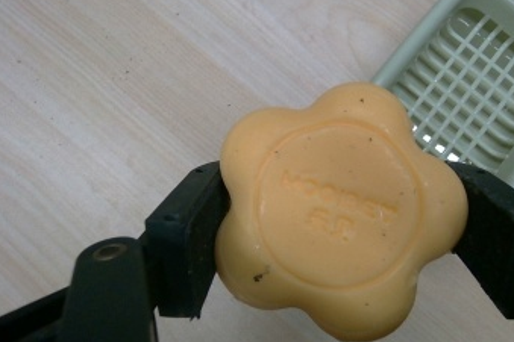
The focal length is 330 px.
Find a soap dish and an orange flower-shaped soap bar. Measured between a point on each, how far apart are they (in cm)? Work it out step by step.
Soap dish: at (487, 73), depth ≈ 17.6 cm
Orange flower-shaped soap bar: at (347, 214), depth ≈ 7.3 cm
Offset in the image plane ≈ 10.6 cm
Depth offset = 17.6 − 7.3 = 10.3 cm
Total distance = √(offset in the image plane² + depth offset²) = √(10.6² + 10.3²) = 14.8 cm
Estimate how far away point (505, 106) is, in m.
0.173
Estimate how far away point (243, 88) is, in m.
0.181
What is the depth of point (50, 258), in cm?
16.3
